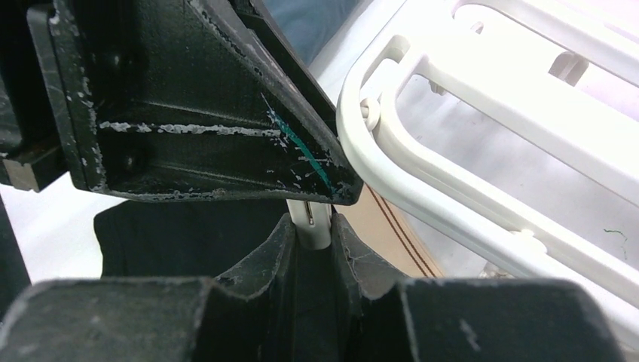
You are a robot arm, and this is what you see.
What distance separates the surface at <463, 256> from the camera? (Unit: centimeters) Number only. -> 19.2
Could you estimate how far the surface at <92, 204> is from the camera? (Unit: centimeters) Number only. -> 26.0
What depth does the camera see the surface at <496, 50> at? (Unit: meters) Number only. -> 0.108
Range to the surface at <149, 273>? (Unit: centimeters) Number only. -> 22.0
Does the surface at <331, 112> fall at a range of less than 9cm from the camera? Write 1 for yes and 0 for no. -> 0
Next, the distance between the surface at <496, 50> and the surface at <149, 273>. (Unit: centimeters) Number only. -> 23.2
